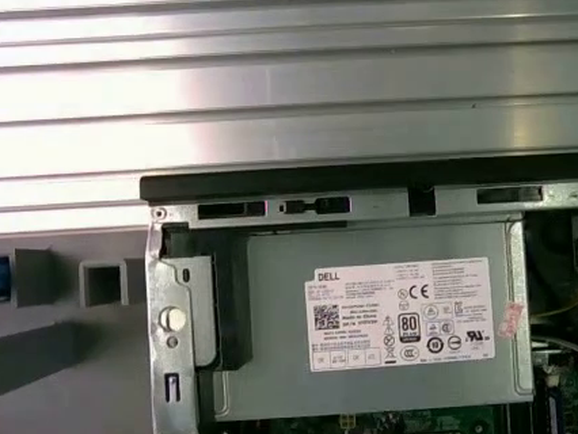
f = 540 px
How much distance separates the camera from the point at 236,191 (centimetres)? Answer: approximately 21.5 cm
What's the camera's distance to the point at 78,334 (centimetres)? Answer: approximately 38.2 cm
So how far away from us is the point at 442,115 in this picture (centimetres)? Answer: approximately 38.0 cm
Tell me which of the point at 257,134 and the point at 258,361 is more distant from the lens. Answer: the point at 257,134
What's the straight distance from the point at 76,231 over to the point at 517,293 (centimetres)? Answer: approximately 30.5 cm
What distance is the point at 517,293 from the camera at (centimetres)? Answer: approximately 21.6 cm
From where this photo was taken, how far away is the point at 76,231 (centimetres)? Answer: approximately 39.5 cm
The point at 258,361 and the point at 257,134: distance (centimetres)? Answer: approximately 20.5 cm
